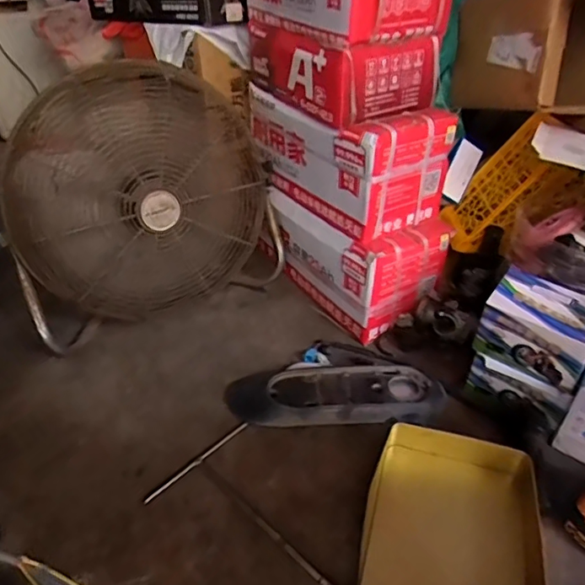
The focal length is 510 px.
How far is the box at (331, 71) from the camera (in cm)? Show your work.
Edges: (251, 72), (436, 86)
Actual size ≈ 35.1 cm
Apparent size = √((436 - 251)² + (86 - 72)²) = 186 px
Depth = focal length × actual size / apparent size = 510 × 35.1 / 186 = 96.2 cm
